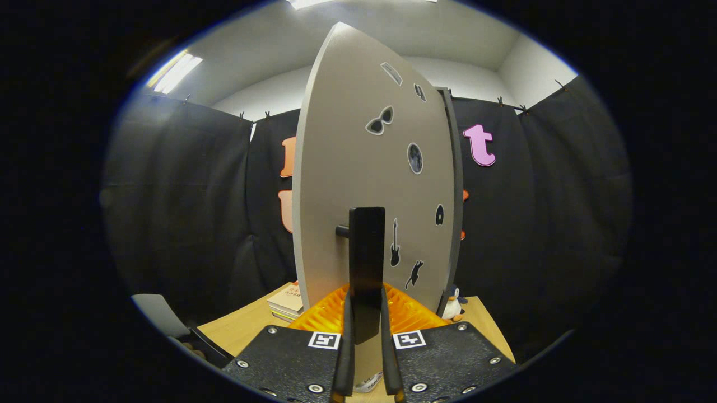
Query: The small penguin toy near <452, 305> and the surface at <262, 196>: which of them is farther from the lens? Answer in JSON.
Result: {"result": "surface at <262, 196>"}
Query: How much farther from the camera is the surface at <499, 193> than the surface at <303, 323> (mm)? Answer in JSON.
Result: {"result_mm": 676}
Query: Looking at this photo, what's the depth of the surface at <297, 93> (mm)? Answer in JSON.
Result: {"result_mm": 1145}
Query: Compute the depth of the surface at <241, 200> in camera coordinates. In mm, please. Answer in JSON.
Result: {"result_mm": 989}
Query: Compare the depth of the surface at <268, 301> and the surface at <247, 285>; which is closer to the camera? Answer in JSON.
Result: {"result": "surface at <268, 301>"}
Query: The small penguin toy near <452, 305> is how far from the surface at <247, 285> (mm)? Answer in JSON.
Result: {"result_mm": 1160}
